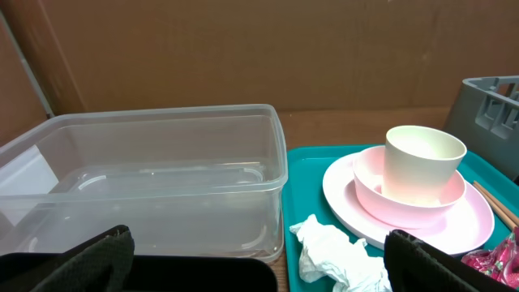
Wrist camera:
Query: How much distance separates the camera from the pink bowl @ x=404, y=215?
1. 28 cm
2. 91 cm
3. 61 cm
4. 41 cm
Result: 1
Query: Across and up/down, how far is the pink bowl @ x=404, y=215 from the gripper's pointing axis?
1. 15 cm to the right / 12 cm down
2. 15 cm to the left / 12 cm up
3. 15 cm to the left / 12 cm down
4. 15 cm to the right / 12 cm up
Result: 1
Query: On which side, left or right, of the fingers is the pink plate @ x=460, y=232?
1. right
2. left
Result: 1
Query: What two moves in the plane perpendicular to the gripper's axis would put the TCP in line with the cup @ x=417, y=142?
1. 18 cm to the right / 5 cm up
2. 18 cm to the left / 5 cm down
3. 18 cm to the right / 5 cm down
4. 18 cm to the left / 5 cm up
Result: 3
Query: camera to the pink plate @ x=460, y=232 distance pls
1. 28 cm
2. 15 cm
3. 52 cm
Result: 1
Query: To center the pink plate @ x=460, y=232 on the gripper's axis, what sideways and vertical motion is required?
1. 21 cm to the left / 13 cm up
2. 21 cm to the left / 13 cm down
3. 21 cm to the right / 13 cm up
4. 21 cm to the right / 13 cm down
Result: 4
